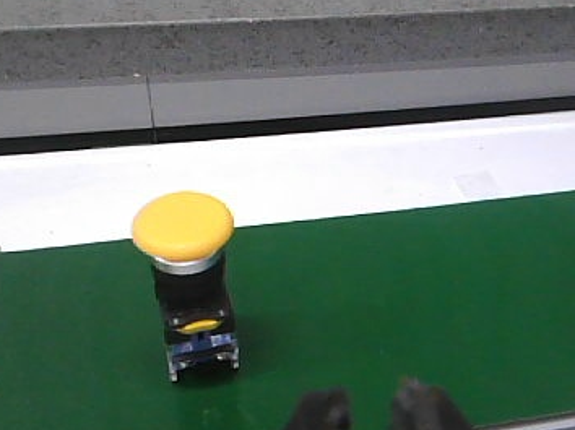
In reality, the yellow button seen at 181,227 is 37 millimetres wide.
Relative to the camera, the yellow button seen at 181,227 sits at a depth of 300 millimetres.
